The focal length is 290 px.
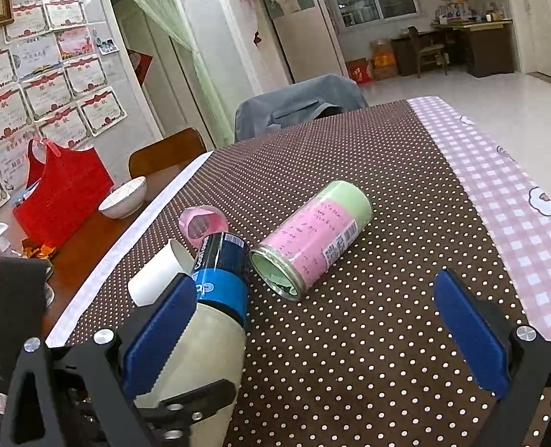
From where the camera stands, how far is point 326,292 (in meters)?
0.287

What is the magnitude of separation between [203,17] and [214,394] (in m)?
2.637

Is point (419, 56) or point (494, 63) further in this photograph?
point (419, 56)

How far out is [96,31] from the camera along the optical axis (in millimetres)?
1151

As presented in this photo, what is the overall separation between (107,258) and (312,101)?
823mm

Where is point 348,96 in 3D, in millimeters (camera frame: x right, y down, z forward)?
(243, -437, 922)

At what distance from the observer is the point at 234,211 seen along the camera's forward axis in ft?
1.674

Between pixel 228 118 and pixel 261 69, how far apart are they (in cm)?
54.6

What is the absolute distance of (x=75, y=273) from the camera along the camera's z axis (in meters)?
0.571

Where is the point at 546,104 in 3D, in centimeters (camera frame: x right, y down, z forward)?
(238.1, -99.9, 161.4)

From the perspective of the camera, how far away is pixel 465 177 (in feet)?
1.086

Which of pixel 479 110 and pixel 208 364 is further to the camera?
pixel 479 110

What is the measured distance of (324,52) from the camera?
3314 millimetres

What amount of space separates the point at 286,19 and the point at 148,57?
2.032 metres

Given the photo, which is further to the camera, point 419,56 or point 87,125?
point 419,56

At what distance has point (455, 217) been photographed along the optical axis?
283 mm

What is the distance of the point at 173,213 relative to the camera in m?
0.613

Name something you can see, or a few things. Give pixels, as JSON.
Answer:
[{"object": "white bowl", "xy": [123, 198]}]
